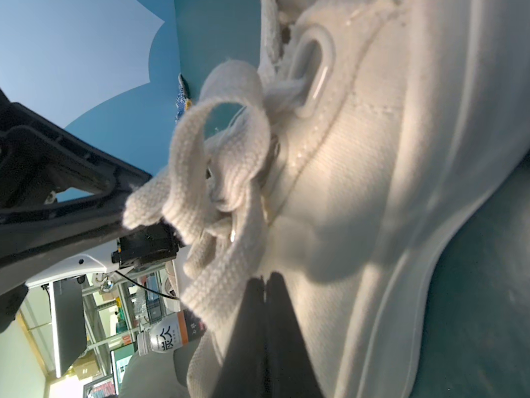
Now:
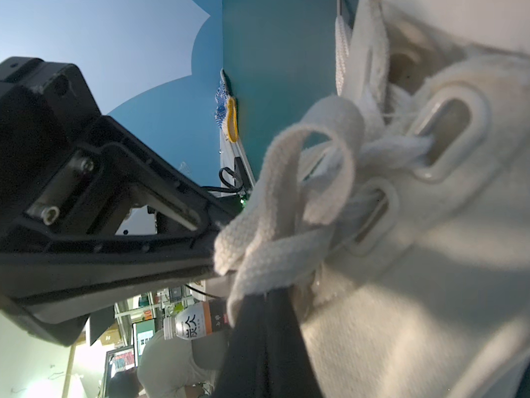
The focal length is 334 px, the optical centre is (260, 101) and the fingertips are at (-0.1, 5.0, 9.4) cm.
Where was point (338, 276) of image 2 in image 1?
[251, 221]
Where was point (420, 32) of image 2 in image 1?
out of view
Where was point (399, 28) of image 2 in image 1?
out of view
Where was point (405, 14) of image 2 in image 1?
out of view
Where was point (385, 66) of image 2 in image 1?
[276, 28]
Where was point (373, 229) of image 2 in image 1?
[271, 171]
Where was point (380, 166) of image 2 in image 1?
[270, 112]
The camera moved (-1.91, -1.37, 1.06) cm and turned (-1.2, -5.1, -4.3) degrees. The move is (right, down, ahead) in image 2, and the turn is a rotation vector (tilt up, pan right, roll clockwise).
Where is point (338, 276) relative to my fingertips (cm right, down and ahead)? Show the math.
Match in image 1: (251, 221)
Lens distortion: small
Corrected for the turn = (251, 221) rotated by (1.2, 5.1, 4.3) degrees = (272, 213)
Shift in x = 272 - 338 = -66 px
Pixels from centre = 272 - 260 = 12 px
Depth = (focal length × move right - pixels from centre × move ahead) / shift = (334 × (-1.91) - 12 × 1.06) / (-66) = (-637.94 - 12.72) / (-66) = -650.66 / (-66) = 9.9 cm
Right of the camera ≈ 2.3 cm
Down from the camera ≈ 4.8 cm
From the fingertips = (right, down, depth) - fingertips = (2.3, 4.8, 9.9) - (-0.1, 5.0, 9.4) = (2.4, -0.2, 0.5) cm
Between the fingers? maybe
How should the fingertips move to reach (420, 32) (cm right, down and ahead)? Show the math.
Match in image 1: out of view, so can't triangulate
Depth ≈ 8.0 cm
Right of the camera ≈ 3.8 cm
Down from the camera ≈ -1.5 cm
From the fingertips = (right, down, depth) - fingertips = (3.8, -1.5, 8.0) - (-0.1, 5.0, 9.4) = (3.9, -6.5, -1.4) cm
Between the fingers? no
